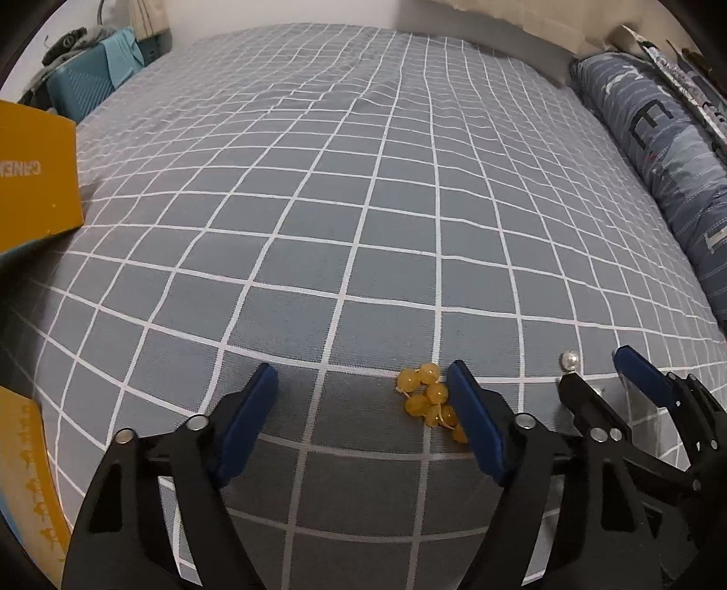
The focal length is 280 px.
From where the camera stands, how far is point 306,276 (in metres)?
0.14

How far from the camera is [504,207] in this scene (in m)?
0.20

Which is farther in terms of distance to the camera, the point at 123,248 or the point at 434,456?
the point at 123,248

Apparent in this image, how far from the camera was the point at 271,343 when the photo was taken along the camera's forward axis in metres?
0.12

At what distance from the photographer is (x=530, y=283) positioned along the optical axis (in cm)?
15.6

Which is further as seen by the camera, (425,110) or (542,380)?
(425,110)

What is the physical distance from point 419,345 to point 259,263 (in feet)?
0.31

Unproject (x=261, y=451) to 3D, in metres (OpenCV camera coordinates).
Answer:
(-0.041, 0.063, 0.096)

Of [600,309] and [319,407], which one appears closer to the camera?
[319,407]

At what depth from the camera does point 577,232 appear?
0.657 feet

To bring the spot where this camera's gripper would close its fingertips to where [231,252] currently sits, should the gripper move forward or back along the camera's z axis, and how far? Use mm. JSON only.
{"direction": "forward", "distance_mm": 19}

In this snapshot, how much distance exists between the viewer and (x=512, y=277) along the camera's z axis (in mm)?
158

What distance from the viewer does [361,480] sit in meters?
0.09

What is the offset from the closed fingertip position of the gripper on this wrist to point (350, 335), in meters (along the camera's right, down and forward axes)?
(-0.005, -0.017, -0.002)

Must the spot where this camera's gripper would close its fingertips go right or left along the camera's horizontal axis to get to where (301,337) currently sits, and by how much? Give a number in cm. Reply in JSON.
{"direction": "left", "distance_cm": 2.7}

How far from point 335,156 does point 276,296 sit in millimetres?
142

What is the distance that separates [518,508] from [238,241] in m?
0.18

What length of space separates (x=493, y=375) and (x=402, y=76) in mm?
510

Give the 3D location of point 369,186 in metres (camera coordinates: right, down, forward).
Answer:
(0.006, -0.081, 0.192)

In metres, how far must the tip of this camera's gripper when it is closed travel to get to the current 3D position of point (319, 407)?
0.03

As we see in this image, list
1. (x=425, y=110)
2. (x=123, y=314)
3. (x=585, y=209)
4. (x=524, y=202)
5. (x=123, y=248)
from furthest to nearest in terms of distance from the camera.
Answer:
(x=425, y=110) → (x=585, y=209) → (x=524, y=202) → (x=123, y=248) → (x=123, y=314)

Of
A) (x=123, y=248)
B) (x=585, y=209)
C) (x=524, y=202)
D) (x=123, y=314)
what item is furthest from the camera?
(x=585, y=209)

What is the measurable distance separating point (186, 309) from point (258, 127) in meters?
0.22

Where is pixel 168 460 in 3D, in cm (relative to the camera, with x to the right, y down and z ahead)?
(-5.4, 4.6, 5.5)

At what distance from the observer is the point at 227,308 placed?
12.9cm

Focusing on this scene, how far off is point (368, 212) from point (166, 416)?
0.17 meters

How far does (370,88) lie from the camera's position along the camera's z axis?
0.33 m
